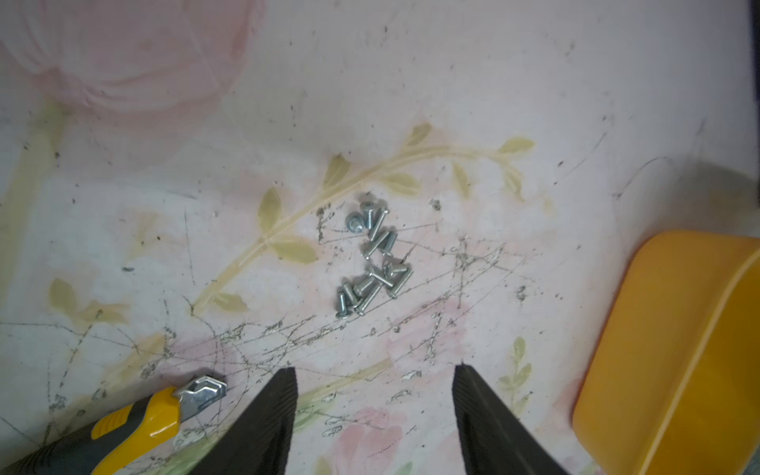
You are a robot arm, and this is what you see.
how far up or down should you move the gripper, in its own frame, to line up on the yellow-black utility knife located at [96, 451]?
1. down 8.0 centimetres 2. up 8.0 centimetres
1.
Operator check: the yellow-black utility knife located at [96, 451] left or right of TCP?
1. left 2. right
1.
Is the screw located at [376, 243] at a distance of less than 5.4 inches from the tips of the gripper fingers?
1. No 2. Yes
2.
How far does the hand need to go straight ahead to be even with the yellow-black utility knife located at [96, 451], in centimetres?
1.8 centimetres
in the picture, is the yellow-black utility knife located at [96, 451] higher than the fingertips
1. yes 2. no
2.
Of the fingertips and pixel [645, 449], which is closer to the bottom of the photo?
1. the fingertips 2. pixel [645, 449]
2.
